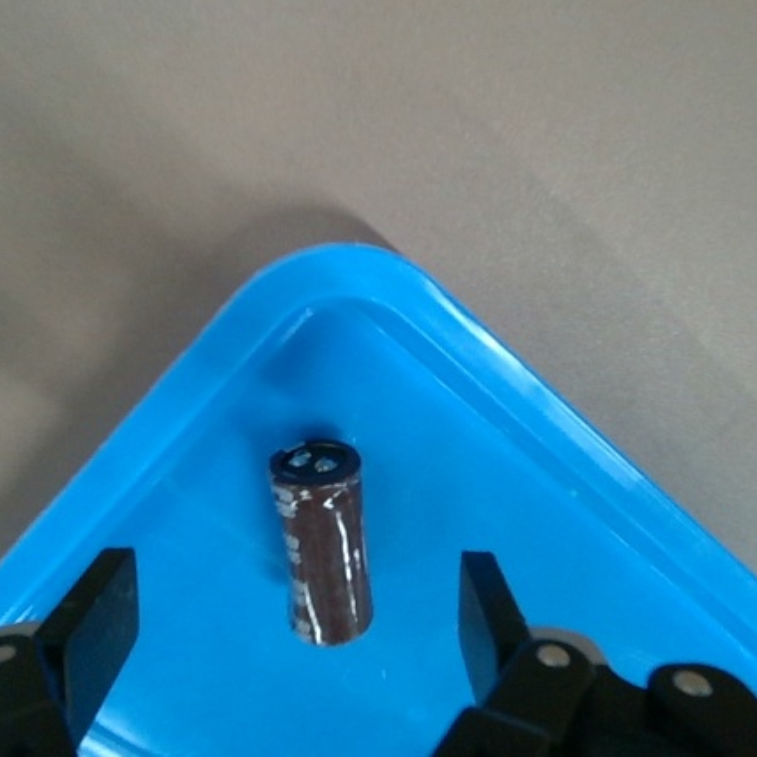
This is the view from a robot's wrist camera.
[request] Looking at the electrolytic capacitor, how wide is it?
[reply] 1.0 inches
[request] Before I go further, how long is the electrolytic capacitor?
[reply] 2.6 inches
[request] i need the depth for the electrolytic capacitor
[reply] 8.1 inches
